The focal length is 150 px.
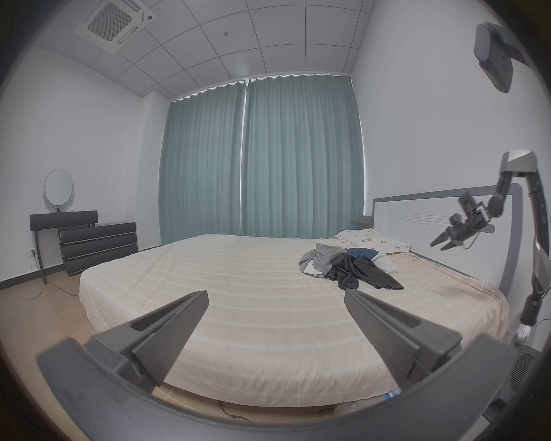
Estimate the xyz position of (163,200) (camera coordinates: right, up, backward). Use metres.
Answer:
(-1.943, 0.348, -2.225)

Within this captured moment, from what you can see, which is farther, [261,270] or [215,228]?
[215,228]

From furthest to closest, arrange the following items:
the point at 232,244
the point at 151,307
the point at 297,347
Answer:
1. the point at 232,244
2. the point at 151,307
3. the point at 297,347

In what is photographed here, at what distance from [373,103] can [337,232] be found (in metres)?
1.698

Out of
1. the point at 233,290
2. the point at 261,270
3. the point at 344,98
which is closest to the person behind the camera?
the point at 233,290

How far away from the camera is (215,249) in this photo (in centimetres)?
111.9

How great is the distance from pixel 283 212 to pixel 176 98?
9.968ft

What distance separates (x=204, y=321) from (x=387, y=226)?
1551 mm

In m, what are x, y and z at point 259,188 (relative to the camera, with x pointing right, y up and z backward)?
(-0.211, 0.435, -1.997)

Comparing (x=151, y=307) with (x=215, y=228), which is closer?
(x=151, y=307)

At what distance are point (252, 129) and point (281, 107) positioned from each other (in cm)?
54.7

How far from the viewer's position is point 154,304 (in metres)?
0.377

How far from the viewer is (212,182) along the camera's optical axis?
208.0 cm

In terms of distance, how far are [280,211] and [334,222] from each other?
0.747m

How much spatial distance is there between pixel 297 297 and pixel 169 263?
2.387ft

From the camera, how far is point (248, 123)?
1.940 metres

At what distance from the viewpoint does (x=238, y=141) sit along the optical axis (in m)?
1.981

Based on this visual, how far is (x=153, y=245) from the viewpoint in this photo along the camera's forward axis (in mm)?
2155

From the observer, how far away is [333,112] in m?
1.757

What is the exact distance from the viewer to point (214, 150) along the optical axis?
2.042 metres

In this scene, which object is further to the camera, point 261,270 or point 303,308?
point 261,270

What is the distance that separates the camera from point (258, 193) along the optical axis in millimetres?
2005

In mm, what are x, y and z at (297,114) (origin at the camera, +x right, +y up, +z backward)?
(327, 1508, -1833)
